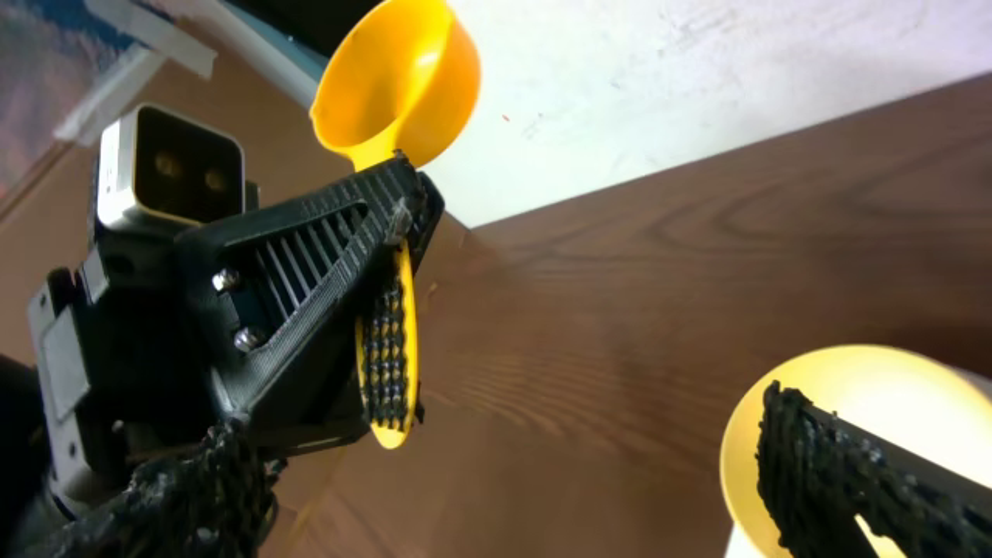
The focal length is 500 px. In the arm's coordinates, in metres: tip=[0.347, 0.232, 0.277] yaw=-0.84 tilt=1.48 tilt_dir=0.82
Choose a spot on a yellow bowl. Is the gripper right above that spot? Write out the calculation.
Yellow bowl: at (397, 90)
Going straight down, the gripper lands: below the image
Gap right in the image: about 0.000 m
Gap up in the image: about 0.141 m
Image right, in the arm's axes = (cos(yaw), sin(yaw)) = (cos(-0.84), sin(-0.84)) = (0.667, -0.745)
Image up, in the arm's axes = (-sin(yaw), cos(yaw)) = (0.745, 0.667)
Move = gap right * image right + gap up * image up = 0.000 * (0.667, -0.745) + 0.141 * (0.745, 0.667) = (0.105, 0.094) m
Target = tip + move = (0.347, 0.232) + (0.105, 0.094) = (0.452, 0.326) m
Length of the move = sqrt(0.105^2 + 0.094^2) = 0.141 m
Lined up (within 0.02 m)? 0.141 >= 0.02, so no
